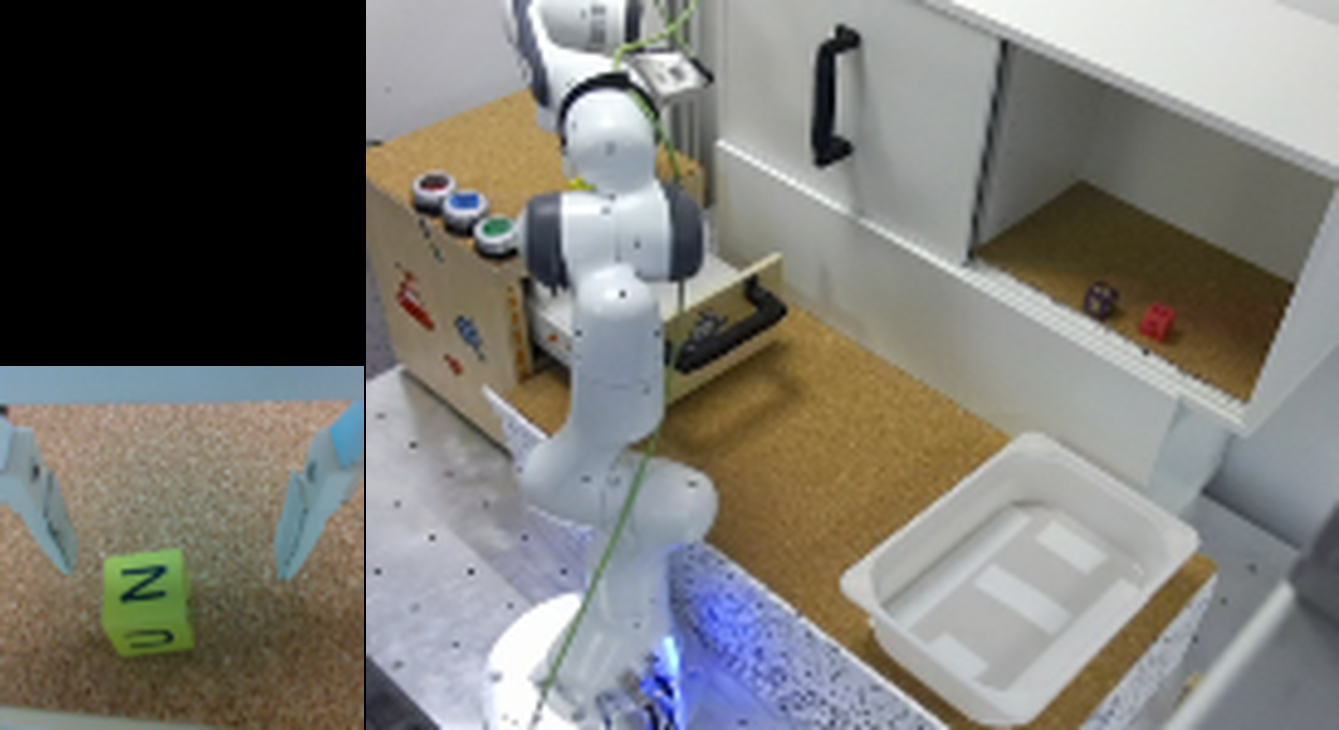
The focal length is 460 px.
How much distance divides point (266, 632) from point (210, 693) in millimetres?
38

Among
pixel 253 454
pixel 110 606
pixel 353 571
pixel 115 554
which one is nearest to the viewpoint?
pixel 110 606

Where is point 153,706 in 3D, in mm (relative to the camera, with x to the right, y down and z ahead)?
(-14, 69, 200)

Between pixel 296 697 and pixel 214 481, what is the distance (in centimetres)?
12.8

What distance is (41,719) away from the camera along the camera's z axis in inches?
8.37

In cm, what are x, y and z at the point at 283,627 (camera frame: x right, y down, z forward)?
(4.5, 3.7, 20.9)

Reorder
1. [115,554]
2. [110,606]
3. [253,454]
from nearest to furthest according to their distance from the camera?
[110,606] → [115,554] → [253,454]

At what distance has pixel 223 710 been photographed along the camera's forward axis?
0.19 metres

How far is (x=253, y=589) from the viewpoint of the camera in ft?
0.73

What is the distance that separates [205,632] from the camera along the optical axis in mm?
214

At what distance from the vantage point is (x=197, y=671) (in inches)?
8.06

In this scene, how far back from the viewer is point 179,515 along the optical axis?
25.4 centimetres

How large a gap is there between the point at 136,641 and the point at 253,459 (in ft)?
0.43

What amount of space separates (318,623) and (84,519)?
140mm

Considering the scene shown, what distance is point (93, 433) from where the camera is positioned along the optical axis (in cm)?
30.1

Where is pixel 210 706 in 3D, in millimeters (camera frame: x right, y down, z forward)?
(10, 68, 196)

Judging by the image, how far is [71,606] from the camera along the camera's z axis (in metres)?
0.23

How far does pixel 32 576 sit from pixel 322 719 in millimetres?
160

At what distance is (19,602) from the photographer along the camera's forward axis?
23.9cm

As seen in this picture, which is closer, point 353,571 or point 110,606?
point 110,606

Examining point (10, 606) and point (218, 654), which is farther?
point (10, 606)

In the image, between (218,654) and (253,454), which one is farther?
(253,454)

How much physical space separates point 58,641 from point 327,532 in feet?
0.47
